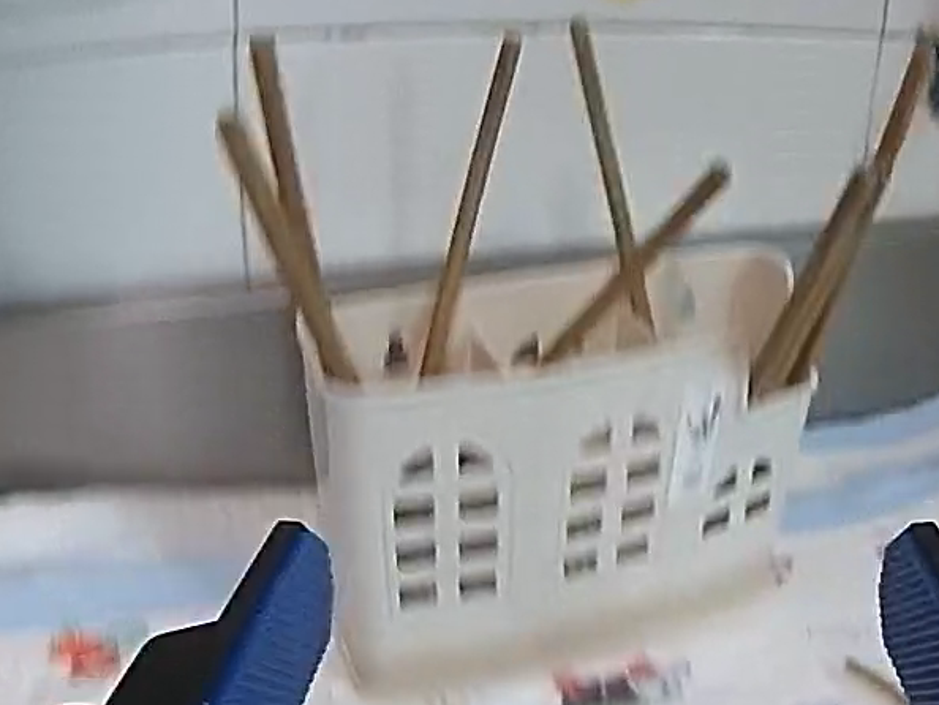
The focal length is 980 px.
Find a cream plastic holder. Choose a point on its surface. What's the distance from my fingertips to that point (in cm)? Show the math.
Where the fingertips would meet: at (603, 540), depth ≈ 13.1 cm
Cream plastic holder: at (511, 516), depth ≈ 32.8 cm
Forward = object depth - fingertip depth = 32.8 - 13.1 = 19.7 cm
Right of the fingertips ≈ -3.2 cm
Down from the fingertips ≈ 4.4 cm
Total distance = sqrt(forward^2 + right^2 + down^2) = sqrt(19.7^2 + (-3.2)^2 + 4.4^2) = 20.4 cm
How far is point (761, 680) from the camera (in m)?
0.368
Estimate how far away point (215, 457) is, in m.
0.418
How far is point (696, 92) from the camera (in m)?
0.475
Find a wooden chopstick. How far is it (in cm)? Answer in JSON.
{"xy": [476, 187], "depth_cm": 34.4}
